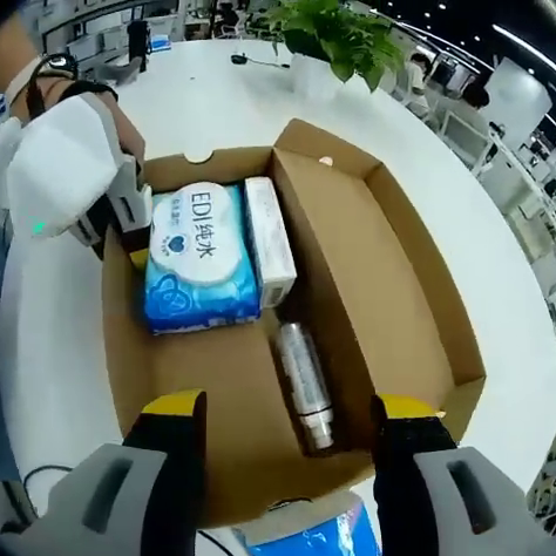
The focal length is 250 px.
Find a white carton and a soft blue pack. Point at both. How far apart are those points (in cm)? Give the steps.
White carton: at (275, 260), depth ≈ 19.6 cm
Soft blue pack: at (201, 286), depth ≈ 18.6 cm
Difference in the image plane ≈ 6.1 cm
Depth difference = 19.6 - 18.6 = 1.0 cm
Straight-line distance = √(difference in the image plane² + depth difference²) = √(6.1² + 1.0²) = 6.2 cm
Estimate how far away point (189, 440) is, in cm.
6.8
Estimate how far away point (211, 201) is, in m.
0.215
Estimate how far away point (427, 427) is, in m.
0.071
